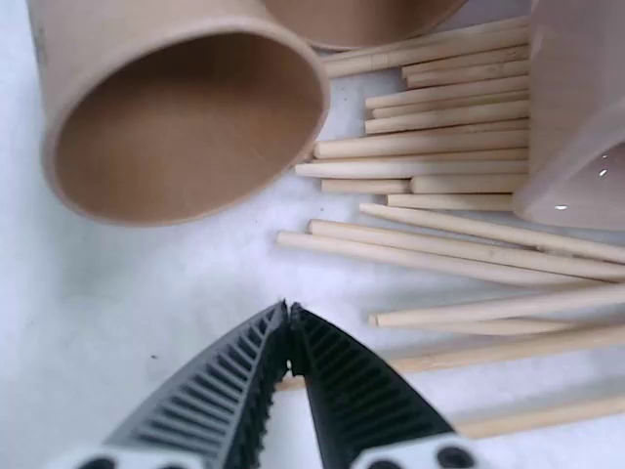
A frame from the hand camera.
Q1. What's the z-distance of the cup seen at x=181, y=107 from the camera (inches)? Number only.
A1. 6.7

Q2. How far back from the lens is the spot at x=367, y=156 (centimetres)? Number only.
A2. 16.5

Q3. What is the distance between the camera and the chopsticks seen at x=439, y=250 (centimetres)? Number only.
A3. 15.4

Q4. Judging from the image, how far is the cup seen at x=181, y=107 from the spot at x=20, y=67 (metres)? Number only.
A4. 0.097

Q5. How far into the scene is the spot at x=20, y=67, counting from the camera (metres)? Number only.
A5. 0.205

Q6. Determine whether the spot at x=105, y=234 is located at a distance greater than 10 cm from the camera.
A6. Yep.

